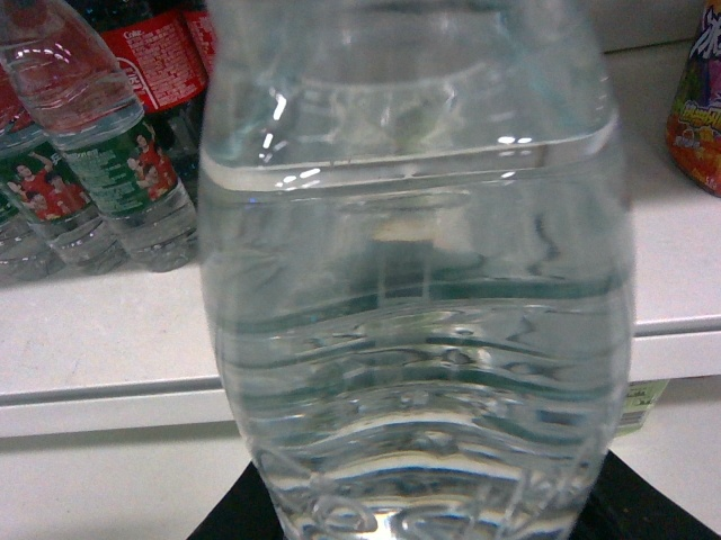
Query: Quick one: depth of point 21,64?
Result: 256mm
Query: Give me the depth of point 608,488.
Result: 71mm
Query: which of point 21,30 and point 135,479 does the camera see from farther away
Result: Point 135,479
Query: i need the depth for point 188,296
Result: 347mm
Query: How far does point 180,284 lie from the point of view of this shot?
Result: 358mm
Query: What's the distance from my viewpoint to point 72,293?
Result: 371mm
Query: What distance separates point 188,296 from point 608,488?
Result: 329mm
